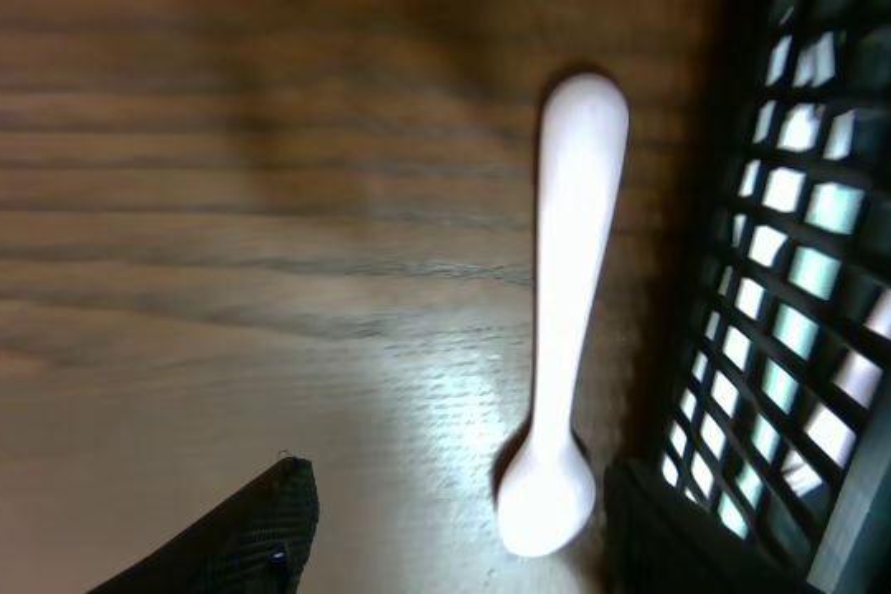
gripper-frame vertical shift to the spoon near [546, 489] ... 6.1 centimeters down
the spoon horizontal side vs hand ... right
remaining gripper advance to the spoon ... 5.9 centimeters
